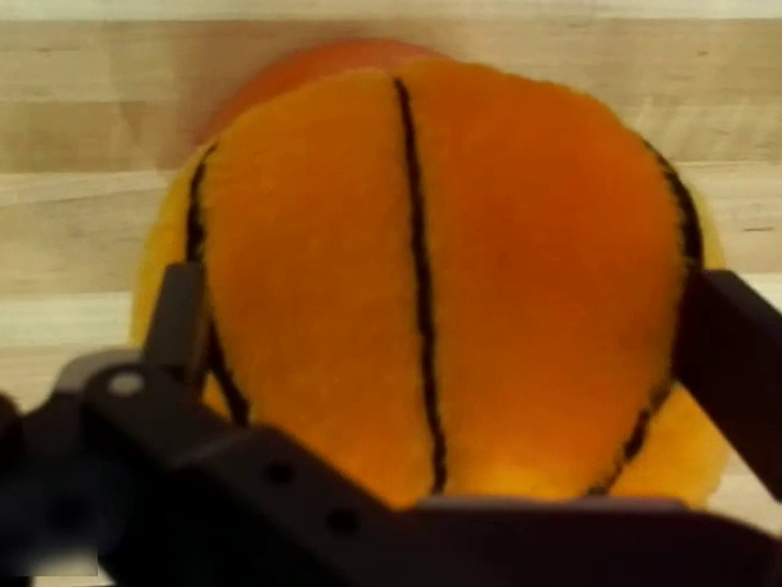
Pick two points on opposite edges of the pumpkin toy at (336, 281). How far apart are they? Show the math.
Actual size ≈ 10.4 cm
Edge pixels: (138, 281), (682, 281)
Apparent size = 682 - 138 = 544 px
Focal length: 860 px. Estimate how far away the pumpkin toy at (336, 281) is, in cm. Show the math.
Depth = focal length * actual size / apparent size = 860 * 10.4 / 544 = 16.4 cm
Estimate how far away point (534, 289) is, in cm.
15.3
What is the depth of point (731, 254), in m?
0.318
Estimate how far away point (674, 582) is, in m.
0.084
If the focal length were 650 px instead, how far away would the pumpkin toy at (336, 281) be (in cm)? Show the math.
Depth = focal length * actual size / apparent size = 650 * 10.4 / 544 = 12.4 cm
